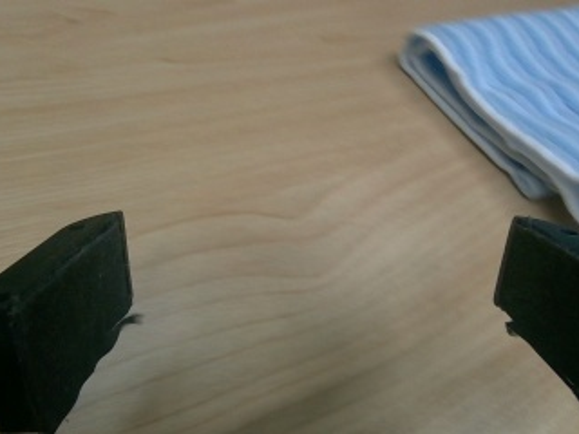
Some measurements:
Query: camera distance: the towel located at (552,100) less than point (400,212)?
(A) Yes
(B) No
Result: B
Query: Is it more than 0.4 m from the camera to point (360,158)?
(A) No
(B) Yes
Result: A
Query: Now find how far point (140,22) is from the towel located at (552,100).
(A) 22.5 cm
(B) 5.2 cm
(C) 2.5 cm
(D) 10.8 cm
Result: A
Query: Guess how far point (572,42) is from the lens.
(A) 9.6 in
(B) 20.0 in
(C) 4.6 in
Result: A
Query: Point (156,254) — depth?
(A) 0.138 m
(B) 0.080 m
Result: A
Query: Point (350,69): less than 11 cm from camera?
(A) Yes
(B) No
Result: B
